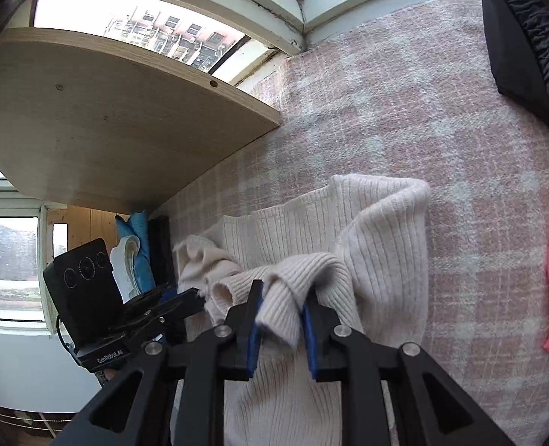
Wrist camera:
<question>Compute the depth difference, the point at [147, 243] minus the point at [385, 256]. Report lengths in cm.</question>
<answer>The depth offset of the point at [147, 243] relative to the point at [385, 256] is 25.0cm.</answer>
<question>Of the two, the point at [175, 126] and the point at [169, 249], which is closest to the camera?</question>
<answer>The nearer to the camera, of the point at [175, 126] and the point at [169, 249], is the point at [175, 126].</answer>
<question>Which of the point at [282, 48] or the point at [463, 219] is the shorter distance from the camera?</question>
<answer>Of the point at [463, 219] and the point at [282, 48], the one nearer the lens is the point at [463, 219].</answer>
<question>In the actual world, the point at [313, 219] is how far from the point at [385, 256]? Report lengths in cm.</question>
<answer>Between the point at [313, 219] and the point at [385, 256], the distance is 7.0cm.</answer>
<question>From the camera, how far is the point at [313, 219]? Report lengths in cm.</question>
<answer>Along the camera's viewing axis, the point at [313, 219] is 17.4cm out.</answer>
